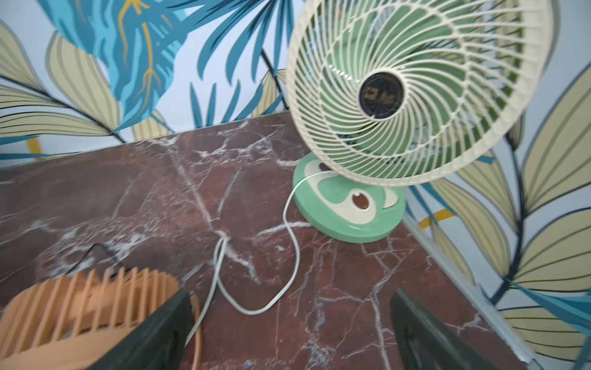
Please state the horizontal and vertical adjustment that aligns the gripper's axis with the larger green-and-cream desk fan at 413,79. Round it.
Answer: 5 in right, 3 in up.
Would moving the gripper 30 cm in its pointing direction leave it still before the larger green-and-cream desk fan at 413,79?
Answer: Nope.
